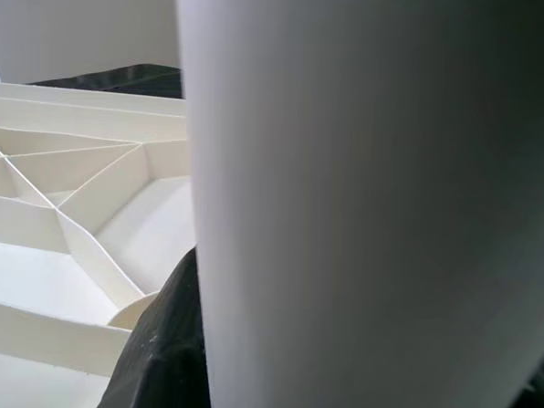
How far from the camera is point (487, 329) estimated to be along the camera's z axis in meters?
0.054

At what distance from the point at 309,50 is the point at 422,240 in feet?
0.089

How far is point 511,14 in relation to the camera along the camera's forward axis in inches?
1.43

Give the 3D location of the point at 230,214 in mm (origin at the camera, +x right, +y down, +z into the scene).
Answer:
(-6, 1, 54)

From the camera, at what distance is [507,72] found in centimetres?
3.9

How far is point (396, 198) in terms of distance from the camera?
0.146ft

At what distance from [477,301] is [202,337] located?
4.3 cm

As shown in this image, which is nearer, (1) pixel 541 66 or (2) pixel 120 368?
(1) pixel 541 66

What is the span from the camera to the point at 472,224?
1.79 inches

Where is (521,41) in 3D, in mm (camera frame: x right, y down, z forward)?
(26, -17, 37)

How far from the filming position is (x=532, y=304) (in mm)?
54

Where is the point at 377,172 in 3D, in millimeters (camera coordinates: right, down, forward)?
(13, -4, 44)

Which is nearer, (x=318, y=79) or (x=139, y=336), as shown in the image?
(x=318, y=79)

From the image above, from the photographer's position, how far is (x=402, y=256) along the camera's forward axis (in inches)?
1.87

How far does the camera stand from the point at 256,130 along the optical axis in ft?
0.157

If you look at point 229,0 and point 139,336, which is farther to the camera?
point 139,336

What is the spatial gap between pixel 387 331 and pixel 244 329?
22 millimetres

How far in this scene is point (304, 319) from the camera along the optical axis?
0.054m

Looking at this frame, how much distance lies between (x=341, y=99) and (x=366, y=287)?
0.025 metres
